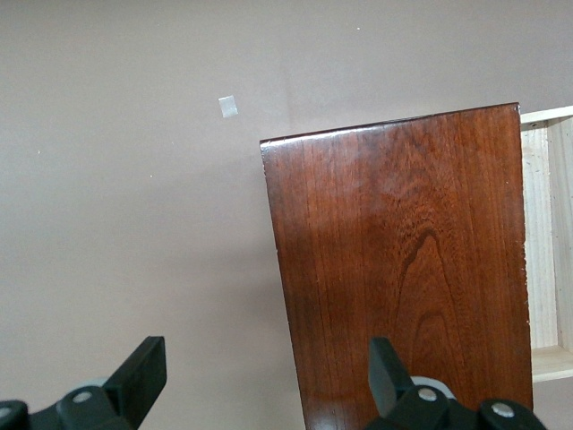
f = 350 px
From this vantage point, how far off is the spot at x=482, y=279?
14 in
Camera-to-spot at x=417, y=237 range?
14 in
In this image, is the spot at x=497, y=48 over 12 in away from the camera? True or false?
true
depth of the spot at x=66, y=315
24 in
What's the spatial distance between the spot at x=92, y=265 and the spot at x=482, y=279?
23 in
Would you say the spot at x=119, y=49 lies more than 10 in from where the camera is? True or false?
true
